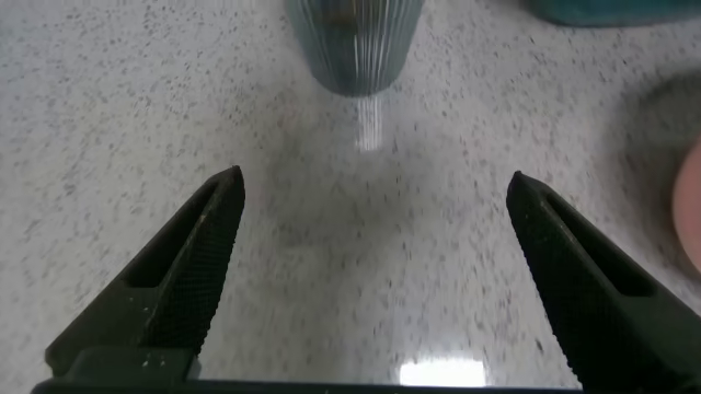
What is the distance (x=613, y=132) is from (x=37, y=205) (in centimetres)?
40.9

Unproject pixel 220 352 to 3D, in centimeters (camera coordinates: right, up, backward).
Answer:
(-8.0, -10.2, -22.9)

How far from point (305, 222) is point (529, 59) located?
197 mm

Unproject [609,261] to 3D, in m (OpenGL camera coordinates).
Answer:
(0.063, -0.015, -0.083)

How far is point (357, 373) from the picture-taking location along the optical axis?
0.727 feet

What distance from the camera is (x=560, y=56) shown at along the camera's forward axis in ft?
0.819

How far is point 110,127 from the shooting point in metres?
0.262

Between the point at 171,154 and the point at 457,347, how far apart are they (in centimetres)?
23.5

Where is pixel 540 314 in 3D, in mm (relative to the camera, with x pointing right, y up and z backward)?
(124, -75, -222)

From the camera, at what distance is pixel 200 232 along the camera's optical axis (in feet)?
0.295

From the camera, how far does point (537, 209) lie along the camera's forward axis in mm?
104

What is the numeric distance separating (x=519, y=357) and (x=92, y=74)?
364 mm

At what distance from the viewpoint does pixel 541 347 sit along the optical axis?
21.8cm

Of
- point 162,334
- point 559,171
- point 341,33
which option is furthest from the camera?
point 559,171

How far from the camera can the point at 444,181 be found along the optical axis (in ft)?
0.786

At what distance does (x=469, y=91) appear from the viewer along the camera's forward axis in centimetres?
24.9

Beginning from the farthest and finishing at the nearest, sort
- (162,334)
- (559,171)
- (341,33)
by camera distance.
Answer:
(559,171) > (341,33) > (162,334)

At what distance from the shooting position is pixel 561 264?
0.091 m

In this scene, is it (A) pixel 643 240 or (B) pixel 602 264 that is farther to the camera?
(A) pixel 643 240

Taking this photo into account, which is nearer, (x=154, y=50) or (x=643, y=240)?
(x=643, y=240)

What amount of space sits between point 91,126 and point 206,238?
237 millimetres

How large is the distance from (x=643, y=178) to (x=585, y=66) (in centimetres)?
8.7

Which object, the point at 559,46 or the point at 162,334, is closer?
the point at 162,334
